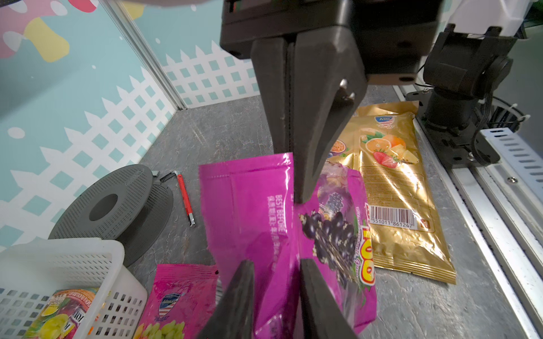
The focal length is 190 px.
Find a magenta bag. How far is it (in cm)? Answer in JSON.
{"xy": [246, 187], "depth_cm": 10.0}
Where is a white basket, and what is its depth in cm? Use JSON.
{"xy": [68, 262], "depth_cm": 29.7}
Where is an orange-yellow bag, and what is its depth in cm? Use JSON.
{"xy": [376, 147], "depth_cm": 30.8}
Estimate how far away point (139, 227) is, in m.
0.333
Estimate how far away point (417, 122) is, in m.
0.371
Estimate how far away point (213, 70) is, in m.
0.667
